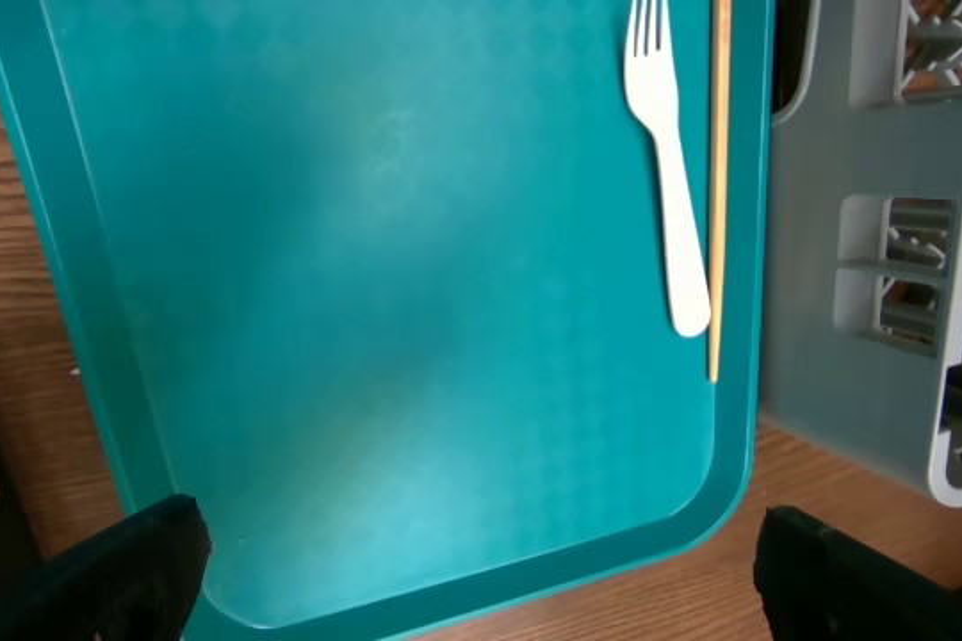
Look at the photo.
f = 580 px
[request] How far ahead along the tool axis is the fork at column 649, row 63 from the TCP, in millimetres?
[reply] 207 mm ahead.
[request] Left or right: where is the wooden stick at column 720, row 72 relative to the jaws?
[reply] From what I can see, right.
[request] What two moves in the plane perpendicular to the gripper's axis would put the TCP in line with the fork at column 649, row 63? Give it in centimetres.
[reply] The in-plane displacement from the gripper axis to the fork at column 649, row 63 amounts to 7.3 cm to the right and 6.3 cm up.
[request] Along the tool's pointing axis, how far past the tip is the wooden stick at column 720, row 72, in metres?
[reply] About 0.218 m along the axis.
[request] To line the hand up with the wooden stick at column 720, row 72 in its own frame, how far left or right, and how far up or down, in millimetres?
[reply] Move the gripper 110 mm to the right and 59 mm up.
